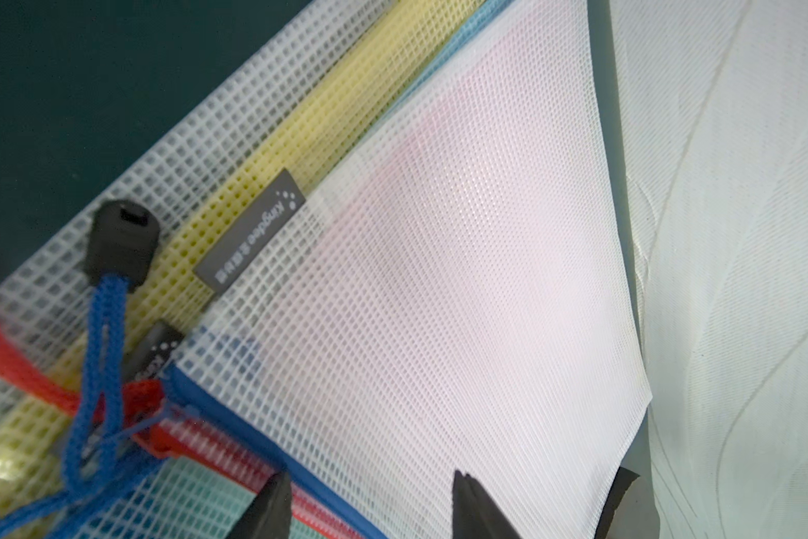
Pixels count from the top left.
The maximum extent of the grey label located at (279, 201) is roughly 1.4 inches.
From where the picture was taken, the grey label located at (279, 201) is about 3.8 inches away.
